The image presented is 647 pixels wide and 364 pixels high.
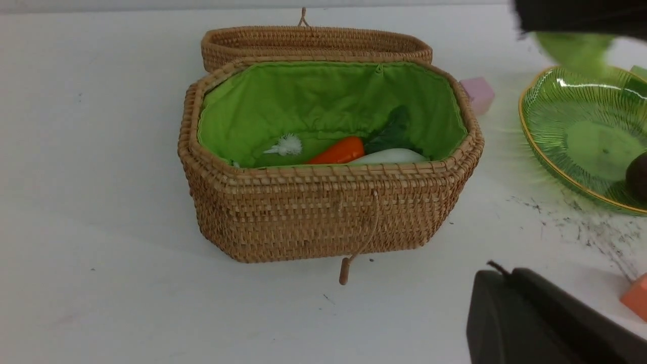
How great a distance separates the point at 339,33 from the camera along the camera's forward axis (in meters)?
0.59

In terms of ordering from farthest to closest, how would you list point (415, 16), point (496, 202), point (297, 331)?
point (415, 16), point (496, 202), point (297, 331)

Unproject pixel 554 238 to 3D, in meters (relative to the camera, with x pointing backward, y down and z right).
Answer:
(-0.510, 0.056, 0.252)

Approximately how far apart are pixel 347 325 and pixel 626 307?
0.28 meters

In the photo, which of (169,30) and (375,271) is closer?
(375,271)

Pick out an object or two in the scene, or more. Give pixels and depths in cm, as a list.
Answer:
- orange carrot [338,151]: 48.7 cm
- basket [328,212]: 37.2 cm

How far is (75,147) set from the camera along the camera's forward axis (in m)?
0.52

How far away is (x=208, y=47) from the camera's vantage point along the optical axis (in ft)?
1.76

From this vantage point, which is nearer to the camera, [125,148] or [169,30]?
[125,148]

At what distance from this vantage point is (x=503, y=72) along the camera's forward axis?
2.297 feet

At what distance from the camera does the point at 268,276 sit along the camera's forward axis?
0.44m

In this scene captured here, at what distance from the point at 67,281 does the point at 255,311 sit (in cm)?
17.2

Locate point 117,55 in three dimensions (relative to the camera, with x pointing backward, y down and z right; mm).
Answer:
(-627, -180, -286)

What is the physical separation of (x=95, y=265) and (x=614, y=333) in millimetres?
441

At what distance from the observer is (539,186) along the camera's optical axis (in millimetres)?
554

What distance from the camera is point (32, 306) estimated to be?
15.70 inches

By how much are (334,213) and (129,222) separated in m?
0.22

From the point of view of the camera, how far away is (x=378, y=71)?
46.3 centimetres
